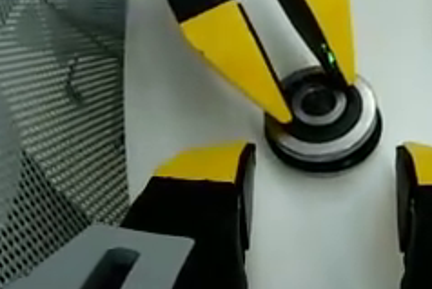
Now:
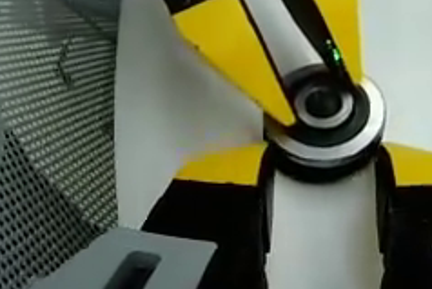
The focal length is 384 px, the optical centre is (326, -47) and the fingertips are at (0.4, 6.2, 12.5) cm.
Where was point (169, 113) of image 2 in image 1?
[180, 118]
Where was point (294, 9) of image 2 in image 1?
[293, 16]
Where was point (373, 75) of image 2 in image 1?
[365, 75]
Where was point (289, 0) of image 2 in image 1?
[288, 7]
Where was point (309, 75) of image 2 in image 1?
[306, 77]
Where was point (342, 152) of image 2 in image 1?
[336, 147]
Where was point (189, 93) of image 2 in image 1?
[198, 98]
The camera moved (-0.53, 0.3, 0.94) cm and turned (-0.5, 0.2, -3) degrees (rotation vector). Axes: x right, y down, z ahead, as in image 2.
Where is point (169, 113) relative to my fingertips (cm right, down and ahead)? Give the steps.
In image 1: (180, 118)
Lens distortion: too large to triangulate
Estimated depth ≈ 13.9 cm
Right of the camera ≈ -6.4 cm
Down from the camera ≈ 6.6 cm
Offset = (right, down, depth) - fingertips = (-6.4, 6.6, 13.9) - (0.4, 6.2, 12.5) = (-6.8, 0.4, 1.4) cm
Would closing now pinch that exact spot? no
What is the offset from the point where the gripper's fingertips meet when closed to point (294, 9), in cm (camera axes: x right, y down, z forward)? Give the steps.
In image 1: (293, 16)
Lens distortion: small
Without the rotation = (293, 16) rotated by (0.5, -0.2, 3) degrees = (289, 11)
Disparity in x = 289 - 294 = -5 px, too small to triangulate
Estimated depth ≈ 14.0 cm
Right of the camera = (x - centre x) · depth / focal length = (294 - 326) · 14.0 / 384 = -1.2 cm
Down from the camera = (y - centre y) · depth / focal length = (9 - (-47)) · 14.0 / 384 = 2.0 cm
Offset = (right, down, depth) - fingertips = (-1.2, 2.0, 14.0) - (0.4, 6.2, 12.5) = (-1.6, -4.2, 1.5) cm
Would closing now pinch that exact spot? no
